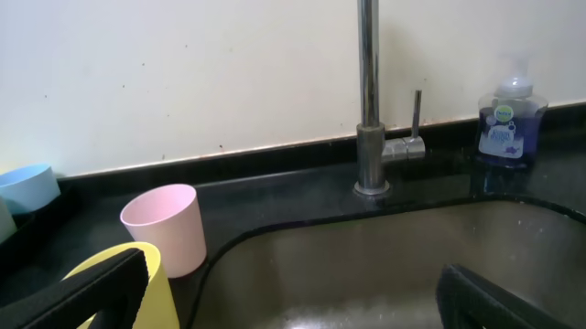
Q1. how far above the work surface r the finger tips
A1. 16.8cm.

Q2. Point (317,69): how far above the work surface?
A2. 16.0cm.

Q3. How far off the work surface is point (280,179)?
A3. 0.0cm.

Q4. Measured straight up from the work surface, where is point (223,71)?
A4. 17.6cm.

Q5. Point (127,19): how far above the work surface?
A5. 26.5cm.

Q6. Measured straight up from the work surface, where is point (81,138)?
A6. 10.8cm.

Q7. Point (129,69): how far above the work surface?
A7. 20.0cm.

